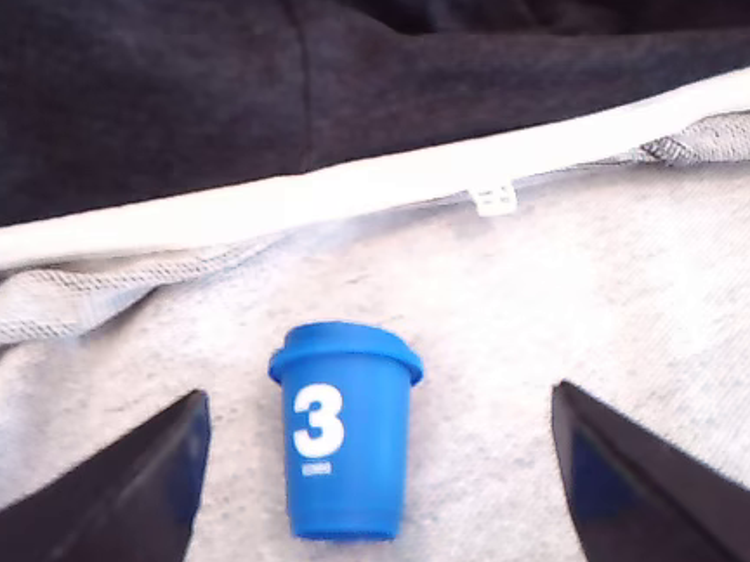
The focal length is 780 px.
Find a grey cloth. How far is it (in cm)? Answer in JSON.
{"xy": [716, 297], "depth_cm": 22.3}
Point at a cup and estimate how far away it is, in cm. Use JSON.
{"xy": [346, 375], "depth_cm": 18.0}
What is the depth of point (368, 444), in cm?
17.4
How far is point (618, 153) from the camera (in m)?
0.236
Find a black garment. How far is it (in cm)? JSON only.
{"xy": [59, 13], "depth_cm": 17.6}
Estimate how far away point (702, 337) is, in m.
0.215
